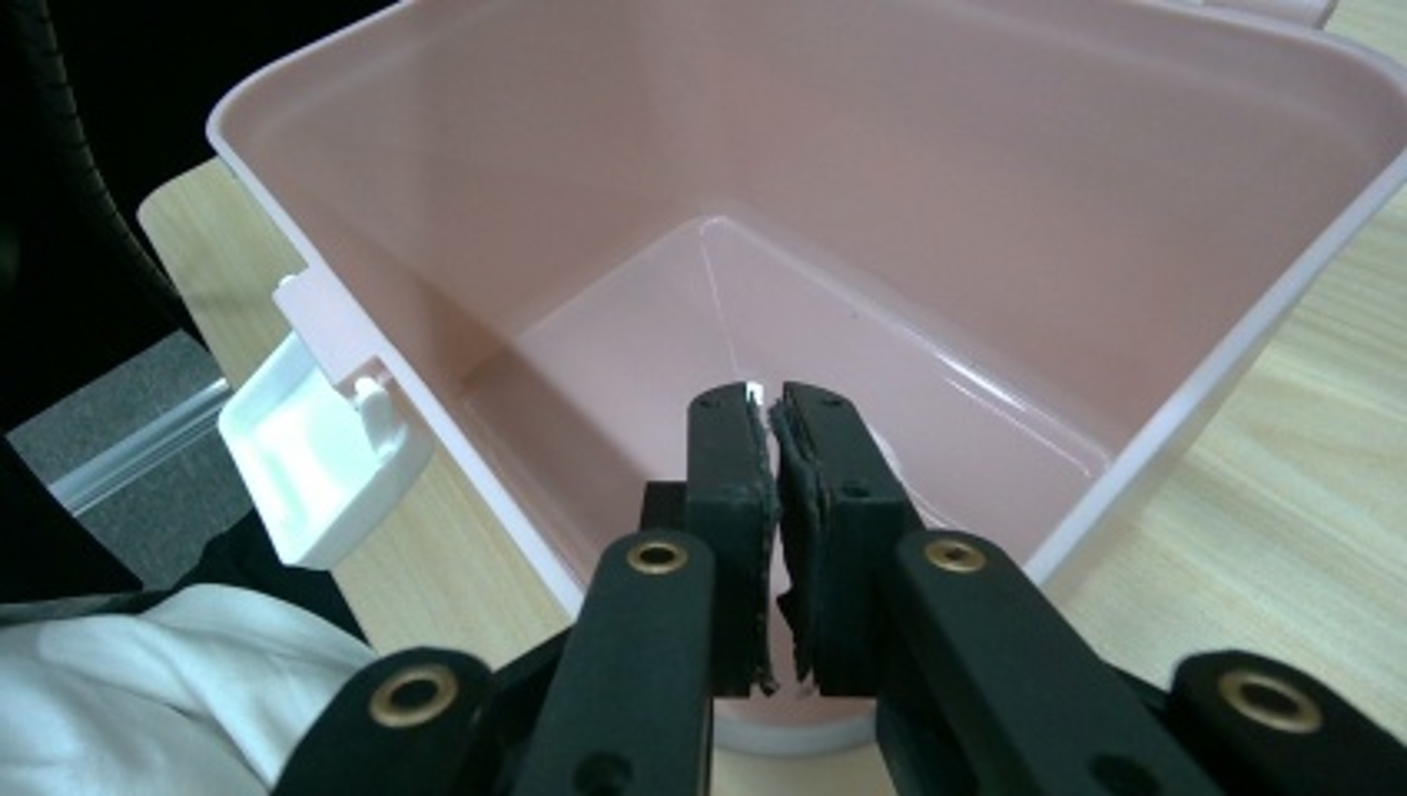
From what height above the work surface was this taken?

Roughly 206 millimetres.

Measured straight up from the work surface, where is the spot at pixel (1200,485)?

Roughly 0 millimetres.

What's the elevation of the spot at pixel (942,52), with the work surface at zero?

Roughly 106 millimetres.

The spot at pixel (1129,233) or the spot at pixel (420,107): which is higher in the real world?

The spot at pixel (420,107).

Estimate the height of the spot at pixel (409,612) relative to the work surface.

Roughly 0 millimetres.

